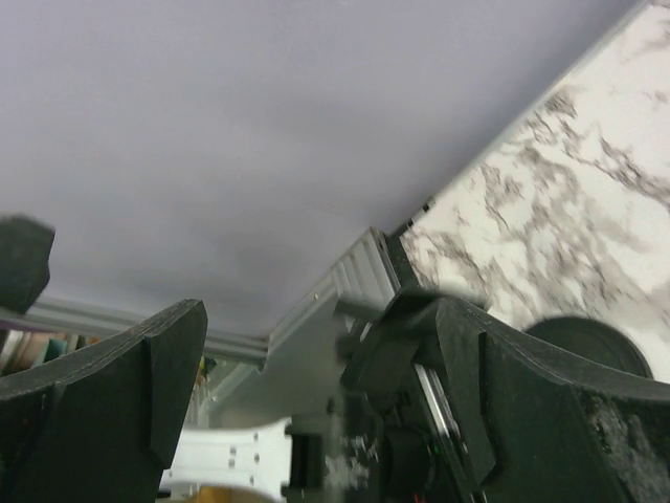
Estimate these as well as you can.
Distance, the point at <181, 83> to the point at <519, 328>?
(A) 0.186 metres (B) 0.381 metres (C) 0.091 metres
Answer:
(B)
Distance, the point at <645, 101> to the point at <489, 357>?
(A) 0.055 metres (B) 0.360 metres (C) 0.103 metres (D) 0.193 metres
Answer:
(B)
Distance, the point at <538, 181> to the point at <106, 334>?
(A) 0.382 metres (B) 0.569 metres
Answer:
(B)
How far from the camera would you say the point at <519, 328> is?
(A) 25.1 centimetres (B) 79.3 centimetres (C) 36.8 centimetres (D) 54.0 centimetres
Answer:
(C)
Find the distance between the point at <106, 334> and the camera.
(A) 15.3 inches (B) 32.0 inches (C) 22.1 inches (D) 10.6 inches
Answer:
(C)
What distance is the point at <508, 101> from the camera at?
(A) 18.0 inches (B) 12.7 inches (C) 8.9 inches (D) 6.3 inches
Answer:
(A)
